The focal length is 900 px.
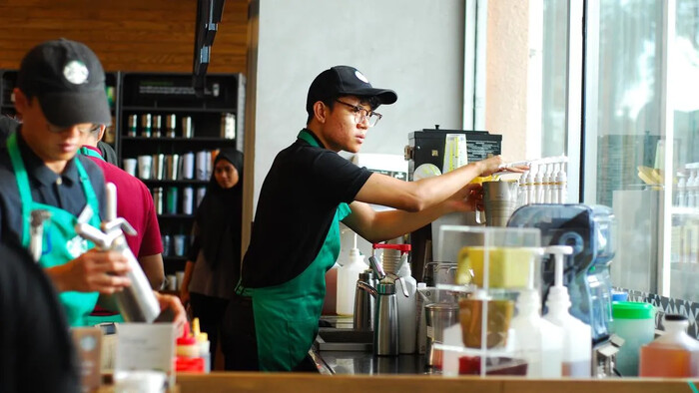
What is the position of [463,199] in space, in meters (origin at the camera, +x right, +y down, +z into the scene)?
(0.42, 0.01, 3.29)

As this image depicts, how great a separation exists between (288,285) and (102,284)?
1389 millimetres

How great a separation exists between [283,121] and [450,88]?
98 cm

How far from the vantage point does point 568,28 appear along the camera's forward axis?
381 cm

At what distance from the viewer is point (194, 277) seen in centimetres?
620

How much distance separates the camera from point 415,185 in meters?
3.01

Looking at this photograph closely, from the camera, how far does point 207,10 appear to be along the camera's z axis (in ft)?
13.4

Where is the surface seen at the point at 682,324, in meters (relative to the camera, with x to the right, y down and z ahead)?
(0.73, 0.28, 1.97)

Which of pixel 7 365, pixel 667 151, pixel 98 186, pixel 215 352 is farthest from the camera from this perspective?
pixel 215 352

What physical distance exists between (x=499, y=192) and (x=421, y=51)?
2.34m

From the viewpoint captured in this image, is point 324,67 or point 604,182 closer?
point 604,182

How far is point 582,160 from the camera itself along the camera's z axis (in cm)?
363

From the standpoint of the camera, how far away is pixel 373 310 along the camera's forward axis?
3.35 metres

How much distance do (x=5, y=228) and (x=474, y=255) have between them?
39.9 inches

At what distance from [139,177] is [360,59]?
15.9 feet

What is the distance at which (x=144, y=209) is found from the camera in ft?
10.0

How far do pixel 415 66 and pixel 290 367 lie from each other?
8.16 feet

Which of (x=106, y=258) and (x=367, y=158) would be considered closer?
(x=106, y=258)

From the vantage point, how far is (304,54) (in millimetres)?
5094

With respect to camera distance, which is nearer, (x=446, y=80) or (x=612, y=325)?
(x=612, y=325)

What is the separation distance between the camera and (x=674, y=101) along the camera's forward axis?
3.10m

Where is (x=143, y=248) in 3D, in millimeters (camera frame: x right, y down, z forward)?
(-694, 176, 3037)

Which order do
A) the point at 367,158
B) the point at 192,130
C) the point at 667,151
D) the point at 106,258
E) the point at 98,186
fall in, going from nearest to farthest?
the point at 106,258 → the point at 98,186 → the point at 667,151 → the point at 367,158 → the point at 192,130
